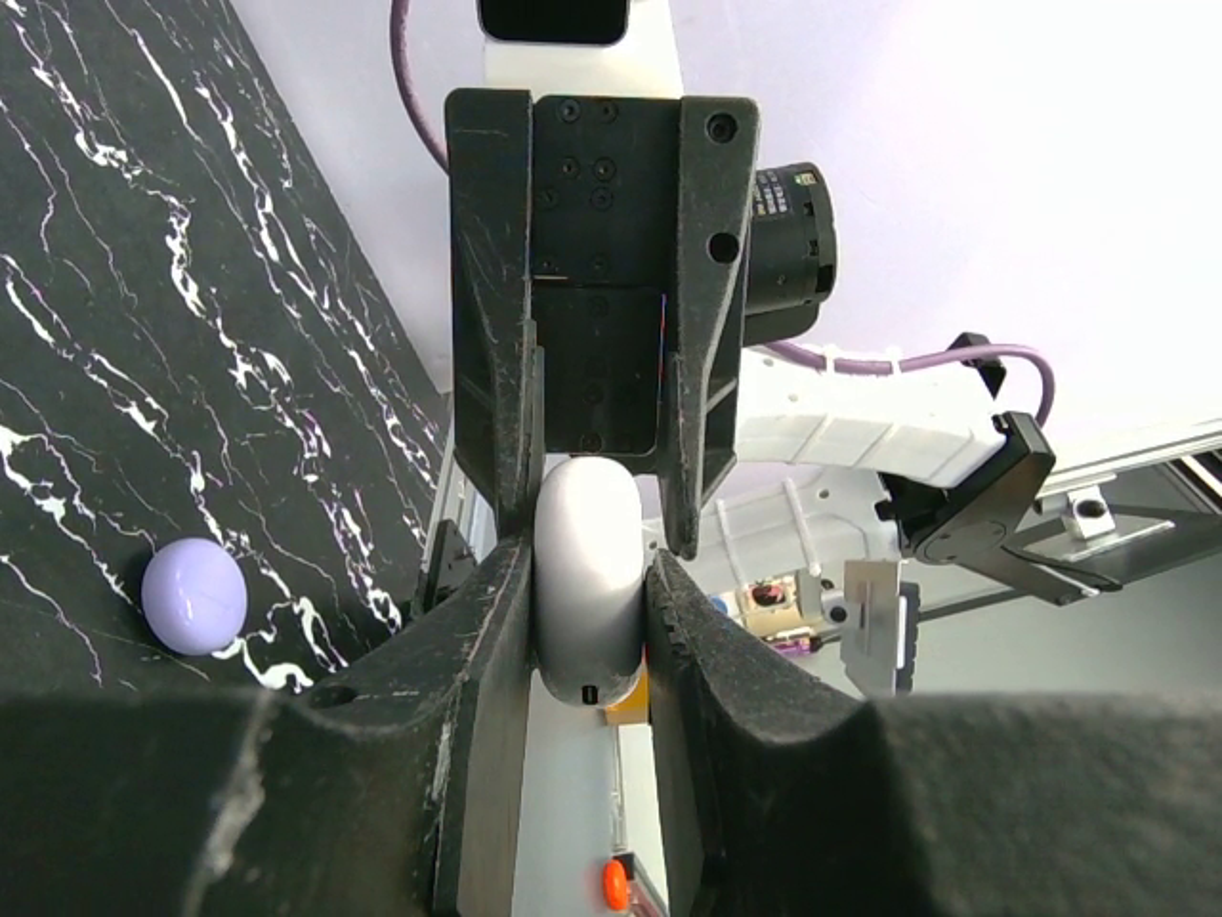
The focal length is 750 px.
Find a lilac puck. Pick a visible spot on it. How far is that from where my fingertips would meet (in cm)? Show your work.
Where the fingertips would meet: pixel (588, 558), depth ~ 14.9 cm
Lilac puck: pixel (193, 591), depth ~ 30.5 cm
Ahead = object depth - fingertip depth = 30.5 - 14.9 = 15.6 cm
Right of the fingertips ~ -16.4 cm
Down from the fingertips ~ 3.3 cm
Straight-line distance = sqrt(ahead**2 + right**2 + down**2) = sqrt(15.6**2 + (-16.4)**2 + 3.3**2) = 22.9 cm
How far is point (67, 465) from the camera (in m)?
0.28
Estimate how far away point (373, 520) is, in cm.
51.8
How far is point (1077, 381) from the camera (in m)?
0.78
